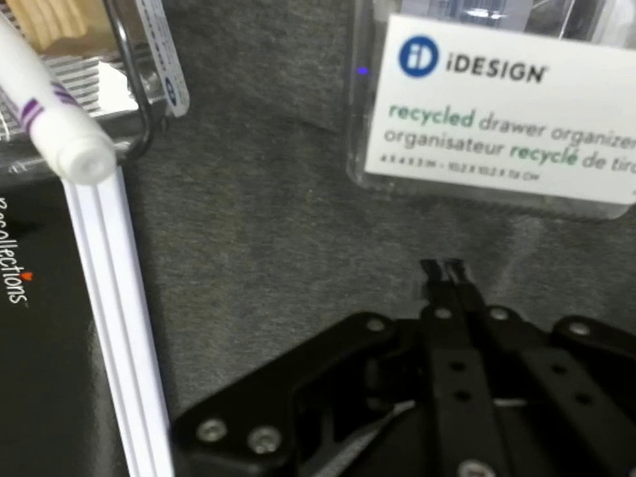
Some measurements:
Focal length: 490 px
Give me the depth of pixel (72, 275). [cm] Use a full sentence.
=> The camera sees pixel (72, 275) at a depth of 23.1 cm.
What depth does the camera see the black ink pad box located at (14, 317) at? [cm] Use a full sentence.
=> The depth of the black ink pad box located at (14, 317) is 23.8 cm.
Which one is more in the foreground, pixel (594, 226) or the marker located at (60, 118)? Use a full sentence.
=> When pixel (594, 226) and the marker located at (60, 118) are compared by distance to the camera, the closer is the marker located at (60, 118).
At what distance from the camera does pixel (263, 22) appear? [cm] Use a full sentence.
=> Pixel (263, 22) is at a depth of 20.4 cm.
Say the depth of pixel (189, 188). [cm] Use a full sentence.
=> From where the picture was taken, pixel (189, 188) is about 22.5 cm away.
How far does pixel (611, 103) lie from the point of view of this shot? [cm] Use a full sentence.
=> Along the camera's viewing axis, pixel (611, 103) is 11.8 cm out.
